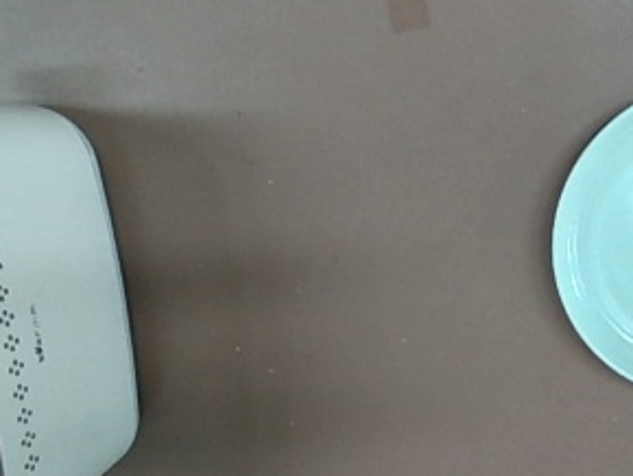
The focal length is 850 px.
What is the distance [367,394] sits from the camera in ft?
1.882

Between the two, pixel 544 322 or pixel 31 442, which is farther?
pixel 544 322

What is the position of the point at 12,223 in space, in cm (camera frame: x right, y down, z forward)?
(-15.6, -0.6, 47.3)

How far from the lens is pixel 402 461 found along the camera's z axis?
0.575 metres

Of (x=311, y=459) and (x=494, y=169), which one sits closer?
(x=494, y=169)

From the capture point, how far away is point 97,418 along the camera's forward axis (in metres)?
0.538

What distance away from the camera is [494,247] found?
54.0 centimetres

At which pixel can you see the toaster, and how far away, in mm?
[51,322], 495 mm

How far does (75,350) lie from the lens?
0.515m

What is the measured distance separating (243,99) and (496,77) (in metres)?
0.162

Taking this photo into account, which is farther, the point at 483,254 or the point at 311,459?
the point at 311,459

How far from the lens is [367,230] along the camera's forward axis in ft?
1.827

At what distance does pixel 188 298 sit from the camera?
1.940ft

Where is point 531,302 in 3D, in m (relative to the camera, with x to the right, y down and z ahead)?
(0.141, 0.042, 0.539)

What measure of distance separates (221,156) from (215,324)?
0.113 m

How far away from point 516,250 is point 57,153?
0.933 ft

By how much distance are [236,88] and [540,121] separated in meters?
0.194

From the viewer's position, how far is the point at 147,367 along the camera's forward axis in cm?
60.6
